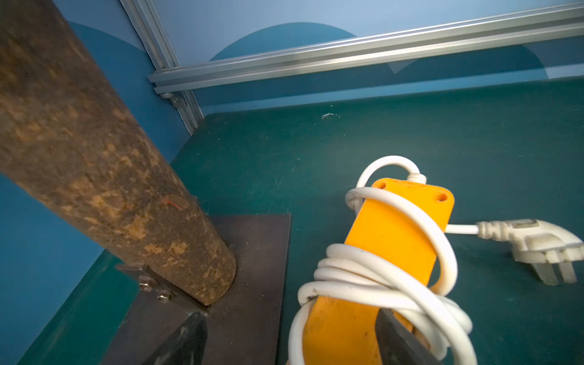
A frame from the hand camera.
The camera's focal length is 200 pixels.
Lateral offset direction of the brown tree trunk near column 104, row 164 relative to the TCP: left or right?
=> left
Along the hand's up/down axis, how far is the brown tree trunk near column 104, row 164 from the gripper's pointing line? Measure in centimetres.
=> up by 6.1 cm
Looking at this photo, what's the depth of the brown tree trunk near column 104, row 164? Measure in centimetres.
=> 8.7 cm
